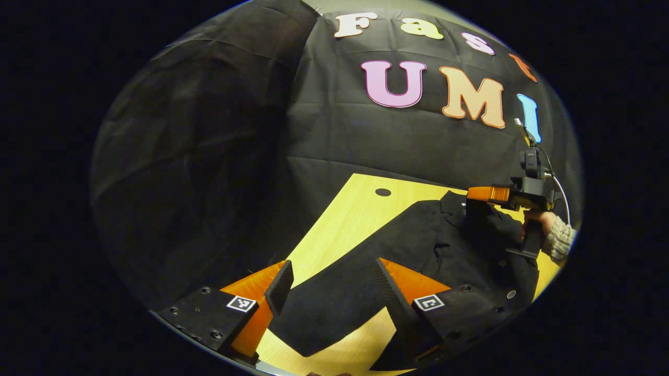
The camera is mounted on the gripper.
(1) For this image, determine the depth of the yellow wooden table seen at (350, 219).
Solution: 369 millimetres.
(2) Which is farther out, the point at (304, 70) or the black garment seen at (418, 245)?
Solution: The point at (304, 70).
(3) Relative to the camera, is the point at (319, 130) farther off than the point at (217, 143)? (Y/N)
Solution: Y.
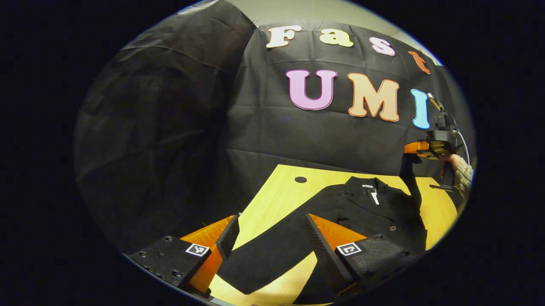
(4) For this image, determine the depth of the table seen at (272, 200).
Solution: 396 millimetres.
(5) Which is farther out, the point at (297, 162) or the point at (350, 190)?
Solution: The point at (297, 162).
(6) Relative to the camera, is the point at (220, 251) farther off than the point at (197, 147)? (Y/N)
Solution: N.
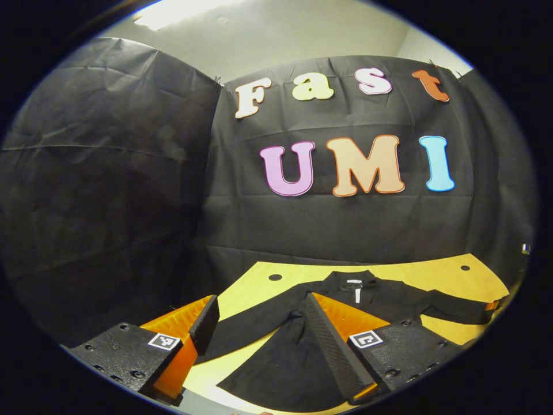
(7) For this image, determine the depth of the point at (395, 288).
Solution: 452 millimetres.
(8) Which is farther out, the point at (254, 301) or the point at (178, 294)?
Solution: The point at (178, 294).
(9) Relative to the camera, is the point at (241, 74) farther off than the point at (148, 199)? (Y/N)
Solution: Y.
